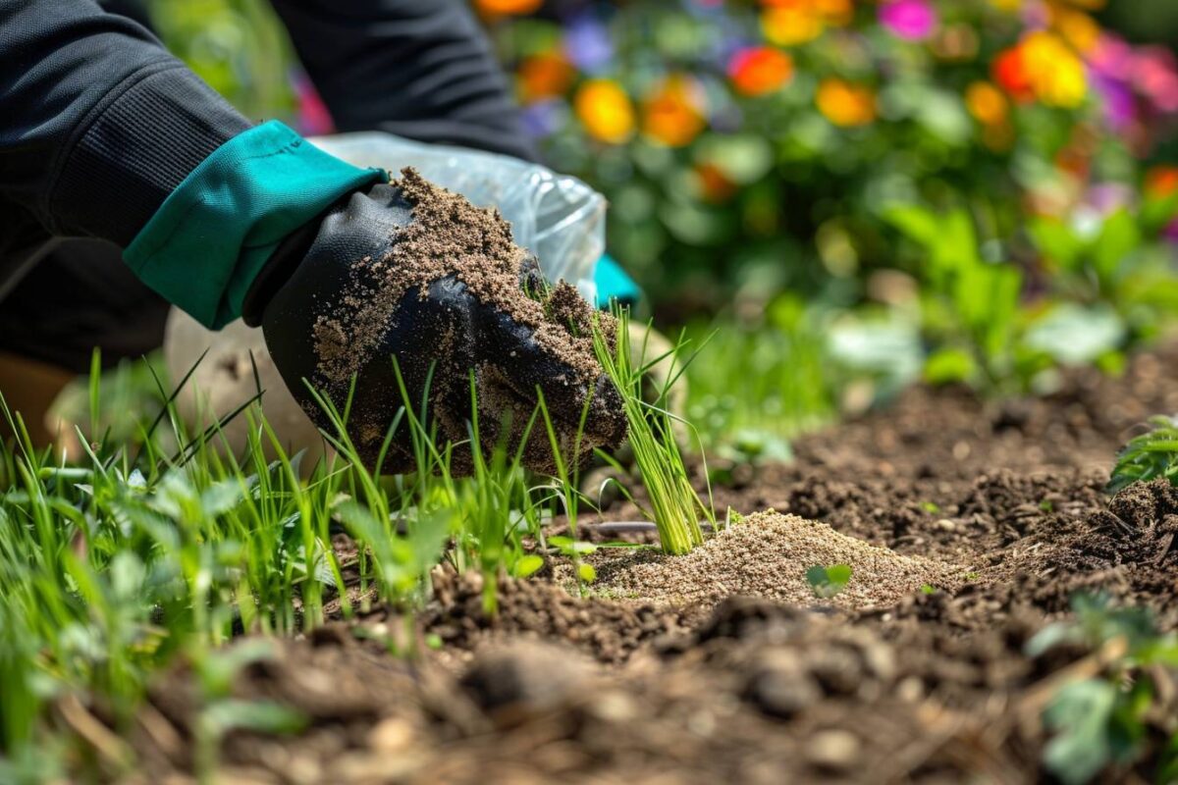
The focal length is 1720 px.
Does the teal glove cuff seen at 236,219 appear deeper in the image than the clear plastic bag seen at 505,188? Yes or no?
No
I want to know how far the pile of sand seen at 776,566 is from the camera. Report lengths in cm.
About 61 cm from the camera.
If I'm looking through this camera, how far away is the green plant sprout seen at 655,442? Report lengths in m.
Estimated at 0.63 m.
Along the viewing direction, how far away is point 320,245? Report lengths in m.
Roughly 0.60 m from the viewpoint.
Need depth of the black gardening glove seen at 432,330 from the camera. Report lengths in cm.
Close to 60 cm.
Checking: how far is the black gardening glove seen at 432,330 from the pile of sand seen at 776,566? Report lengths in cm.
Around 15 cm, point to point.
